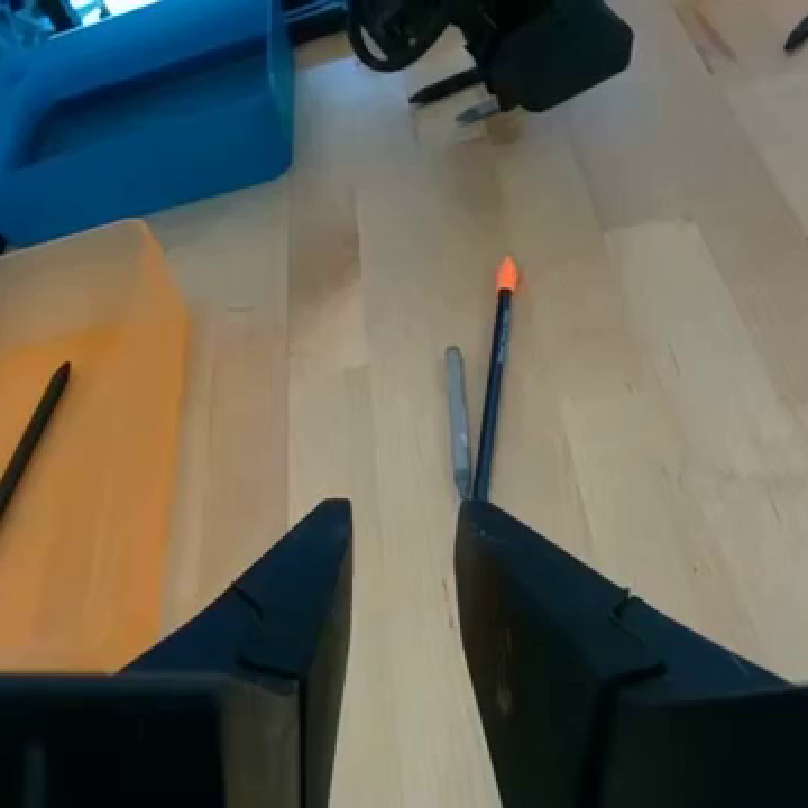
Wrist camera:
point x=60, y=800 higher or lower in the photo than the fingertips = lower
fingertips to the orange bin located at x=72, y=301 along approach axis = 0.377 m
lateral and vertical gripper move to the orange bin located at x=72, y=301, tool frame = 0.188 m to the left / 0.040 m down
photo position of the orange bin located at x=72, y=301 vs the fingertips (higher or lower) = higher
